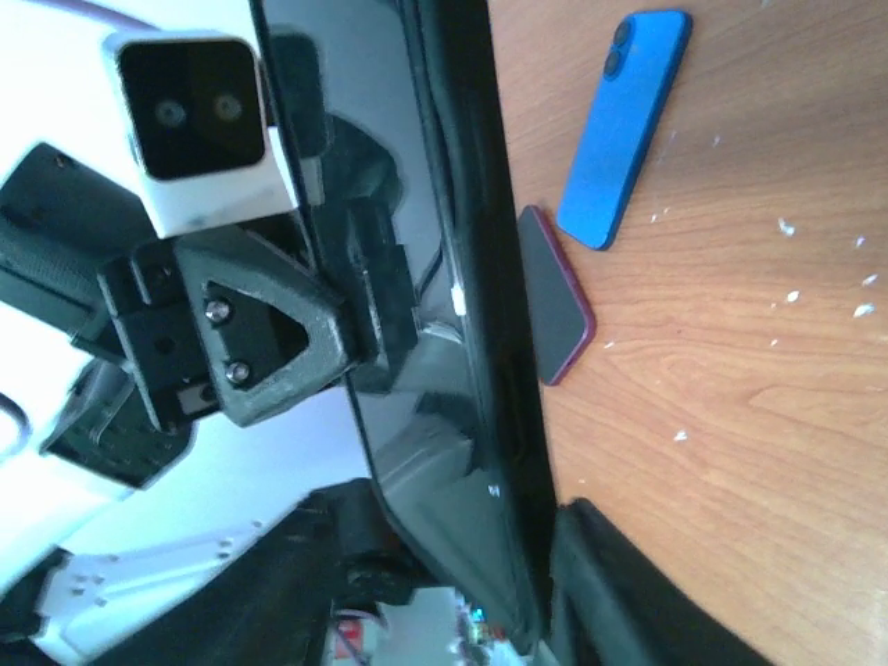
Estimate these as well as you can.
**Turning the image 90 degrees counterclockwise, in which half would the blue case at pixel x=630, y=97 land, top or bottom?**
top

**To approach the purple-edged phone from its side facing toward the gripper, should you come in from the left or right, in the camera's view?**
left

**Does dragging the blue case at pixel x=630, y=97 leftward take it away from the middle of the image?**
no

